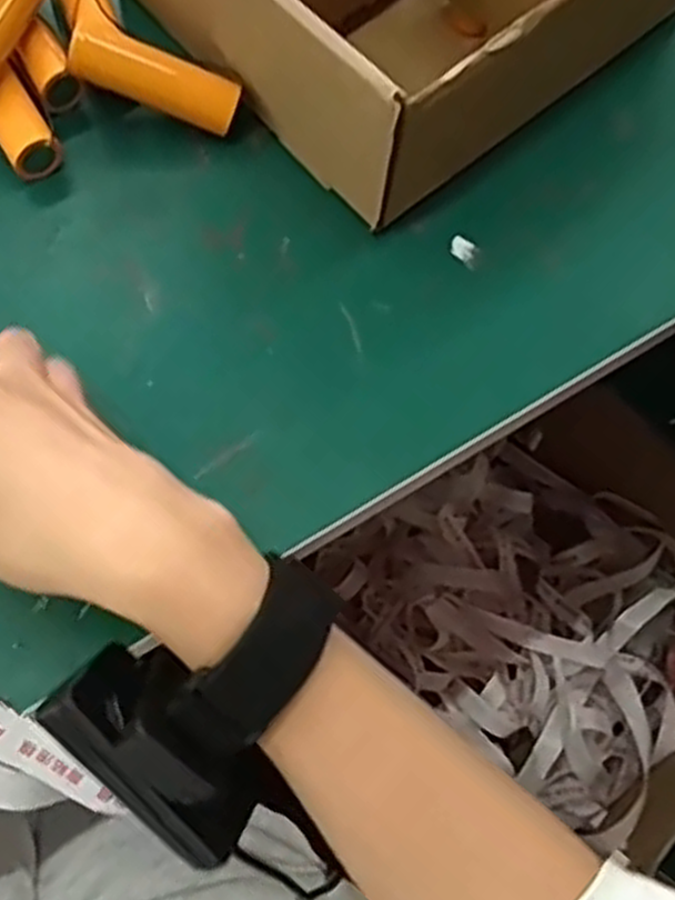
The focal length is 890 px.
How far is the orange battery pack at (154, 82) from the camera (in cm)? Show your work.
Opposite edges: (69, 40), (236, 116)
Physical size ≈ 7.6 cm
Size in pixels = √((236 − 69)² + (116 − 40)²) = 183 px
Depth = focal length × physical size ÷ size in pixels = 890 × 7.6 ÷ 183 = 37.0 cm
